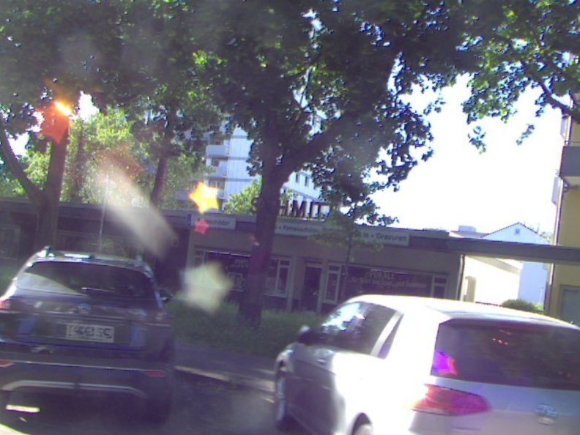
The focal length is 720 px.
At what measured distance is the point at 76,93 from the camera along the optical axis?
12.1m

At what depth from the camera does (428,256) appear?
27361 millimetres

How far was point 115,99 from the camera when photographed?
1145cm

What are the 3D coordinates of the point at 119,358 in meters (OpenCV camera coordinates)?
(-1.46, 1.16, 6.09)

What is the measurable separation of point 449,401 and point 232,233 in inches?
1091

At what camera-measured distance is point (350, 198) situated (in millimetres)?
18821

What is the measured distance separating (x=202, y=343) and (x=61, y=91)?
461 centimetres

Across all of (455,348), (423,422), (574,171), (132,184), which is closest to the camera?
(423,422)

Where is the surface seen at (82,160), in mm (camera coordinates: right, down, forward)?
(-16952, -4351, 59744)

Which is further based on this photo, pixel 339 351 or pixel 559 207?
pixel 559 207

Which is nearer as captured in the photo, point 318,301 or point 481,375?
point 481,375

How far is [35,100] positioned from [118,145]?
49106 mm

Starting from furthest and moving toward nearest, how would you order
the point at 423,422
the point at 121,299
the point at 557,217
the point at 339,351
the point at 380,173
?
the point at 557,217, the point at 380,173, the point at 121,299, the point at 339,351, the point at 423,422

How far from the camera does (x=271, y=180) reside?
1510cm

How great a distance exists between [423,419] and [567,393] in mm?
899

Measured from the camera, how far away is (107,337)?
610 cm

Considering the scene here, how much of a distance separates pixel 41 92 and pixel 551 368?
37.5 ft

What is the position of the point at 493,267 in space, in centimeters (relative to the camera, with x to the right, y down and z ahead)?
(874, 209, 3102)

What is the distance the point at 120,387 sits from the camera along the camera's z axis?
19.9 ft

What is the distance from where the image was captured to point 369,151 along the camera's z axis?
18.1 m

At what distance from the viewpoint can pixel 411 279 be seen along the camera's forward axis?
33682mm

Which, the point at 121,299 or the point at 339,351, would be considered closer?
the point at 339,351

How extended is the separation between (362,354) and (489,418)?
1315mm
